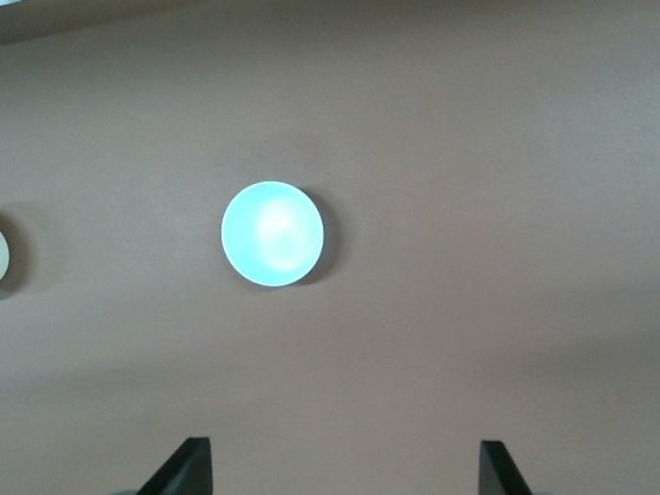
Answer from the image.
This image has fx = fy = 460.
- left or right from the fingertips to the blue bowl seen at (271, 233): left
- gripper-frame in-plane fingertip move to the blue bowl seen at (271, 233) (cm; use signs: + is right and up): [-11.9, 7.5]
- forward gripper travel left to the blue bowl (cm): 41.0
